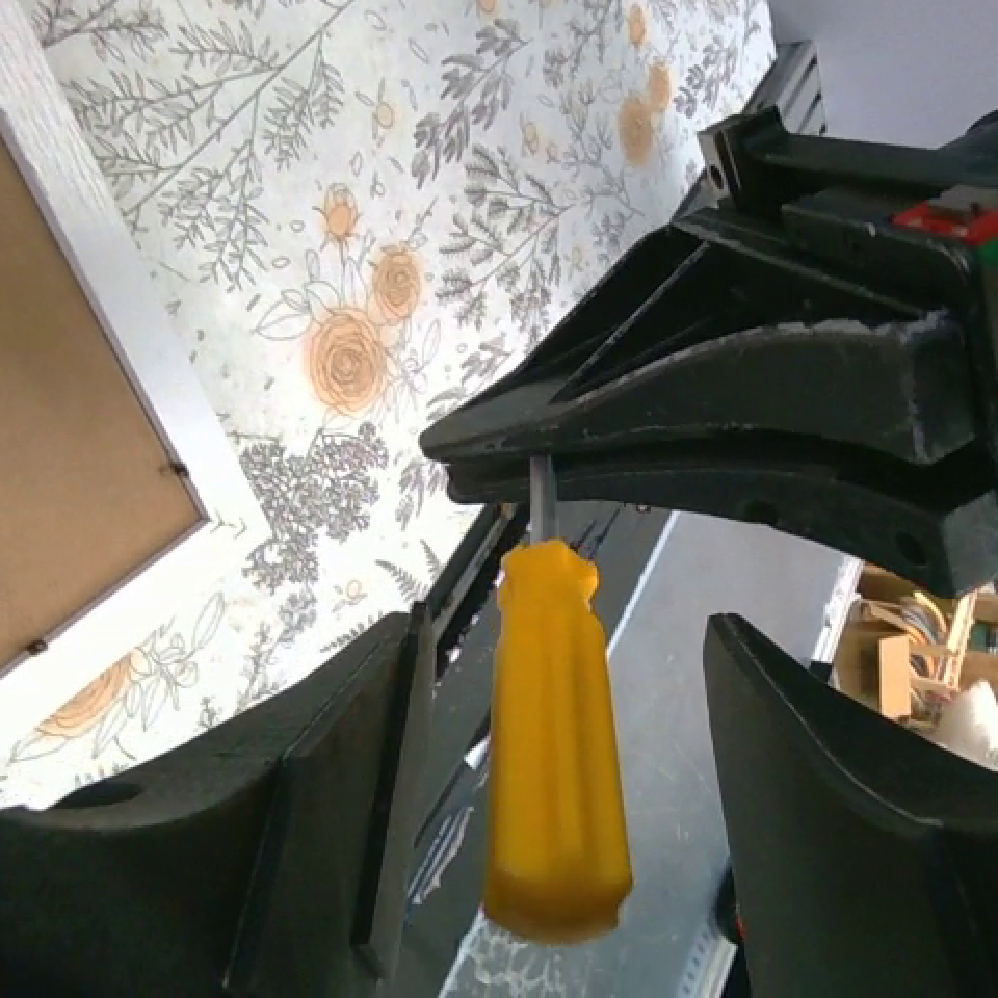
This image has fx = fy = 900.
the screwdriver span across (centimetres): 1.6
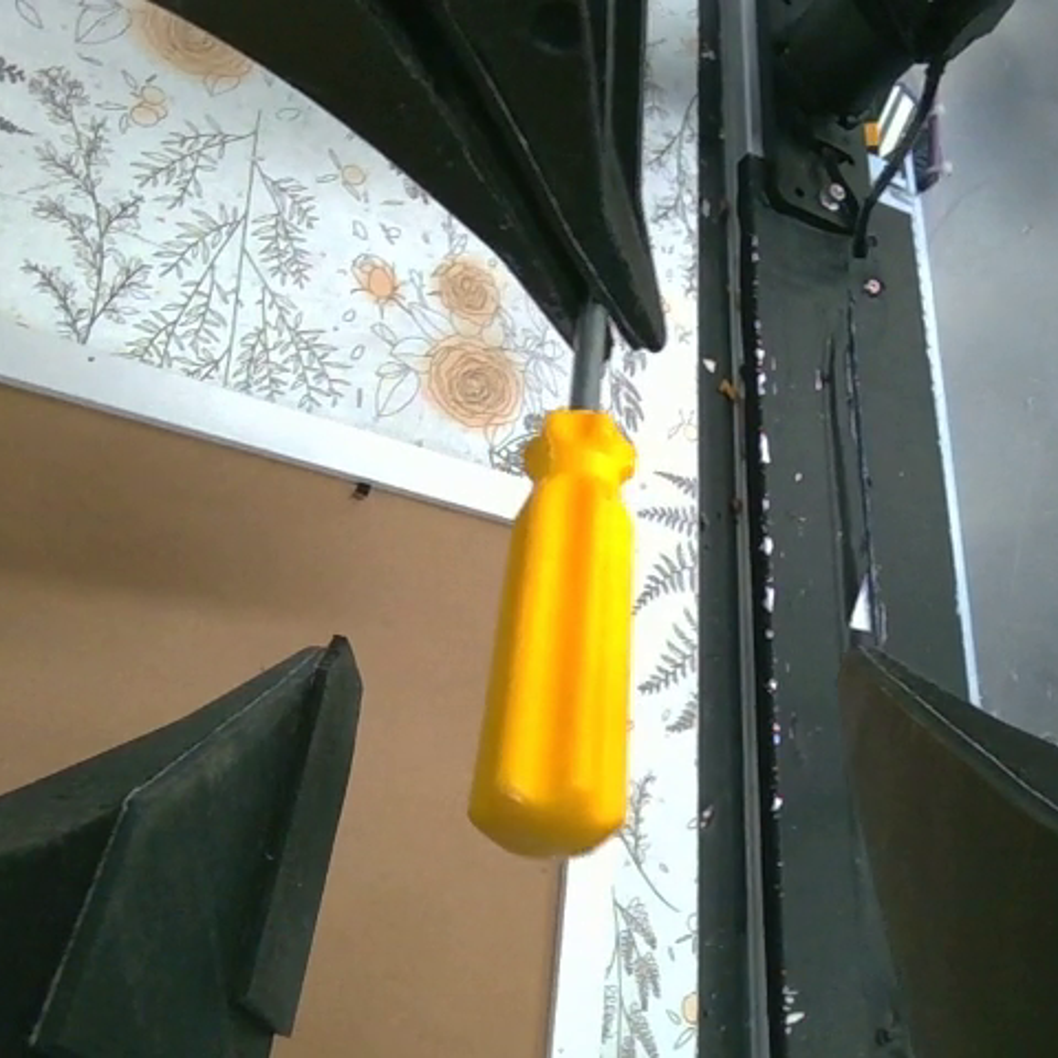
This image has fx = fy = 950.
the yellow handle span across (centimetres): 1.6
